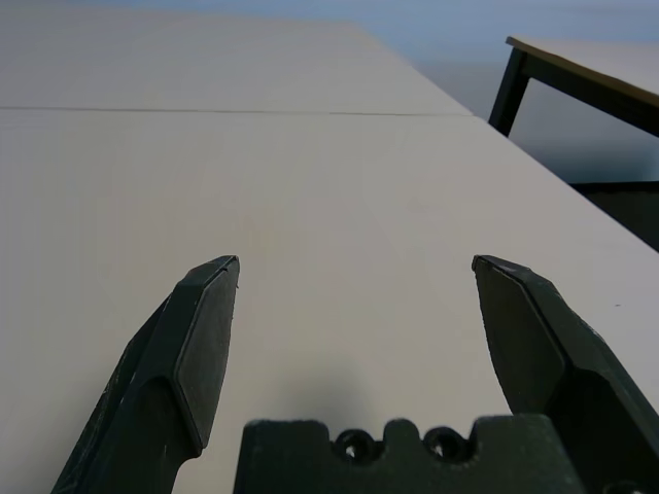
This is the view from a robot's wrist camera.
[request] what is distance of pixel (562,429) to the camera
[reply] 8.2 cm
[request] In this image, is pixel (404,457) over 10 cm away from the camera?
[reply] No
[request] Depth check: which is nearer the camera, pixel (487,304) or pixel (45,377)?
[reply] Pixel (487,304)
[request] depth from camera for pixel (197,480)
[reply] 14.4 cm
